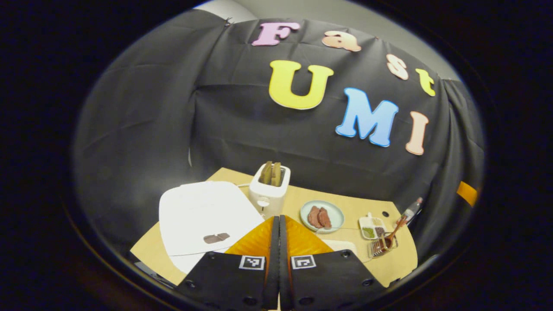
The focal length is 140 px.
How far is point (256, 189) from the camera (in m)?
0.472
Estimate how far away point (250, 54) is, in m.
0.618
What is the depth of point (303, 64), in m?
0.597
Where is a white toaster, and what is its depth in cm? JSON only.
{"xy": [268, 195], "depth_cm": 45.6}
